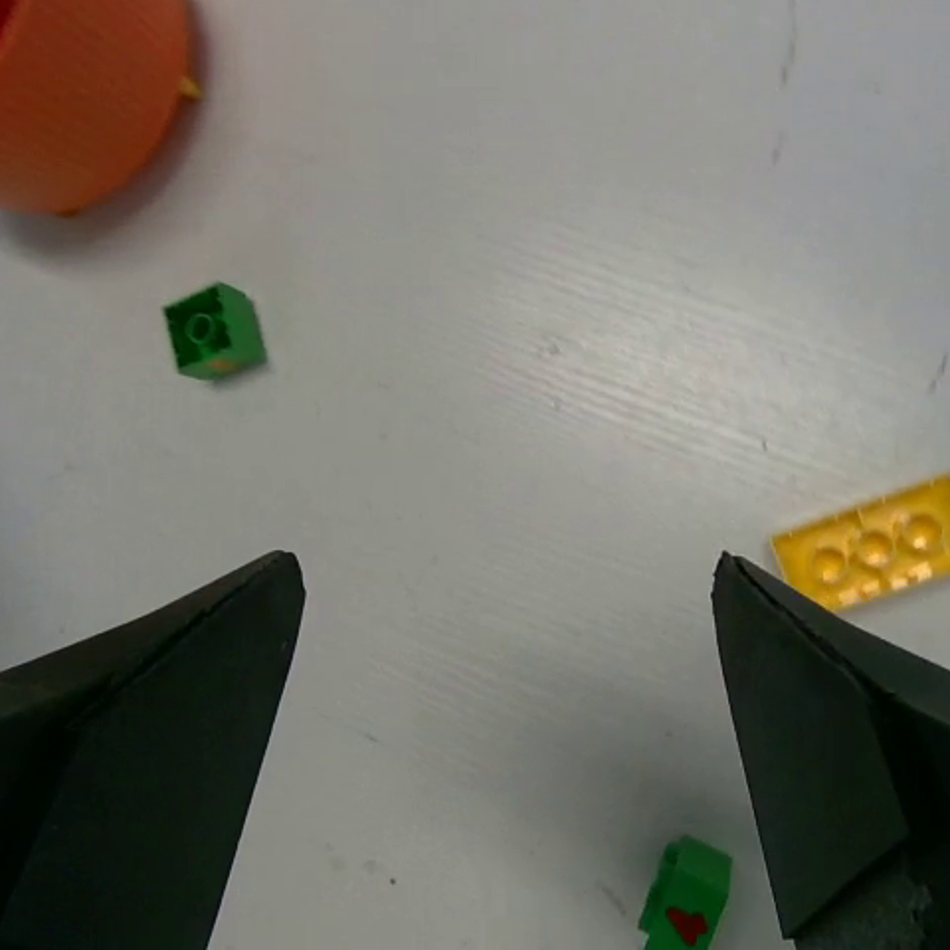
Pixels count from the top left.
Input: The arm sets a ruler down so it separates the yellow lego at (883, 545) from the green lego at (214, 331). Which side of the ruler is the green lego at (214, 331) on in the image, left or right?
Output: left
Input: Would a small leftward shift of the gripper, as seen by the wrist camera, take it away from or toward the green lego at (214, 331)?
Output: toward
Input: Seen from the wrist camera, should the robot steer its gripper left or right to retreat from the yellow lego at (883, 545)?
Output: left
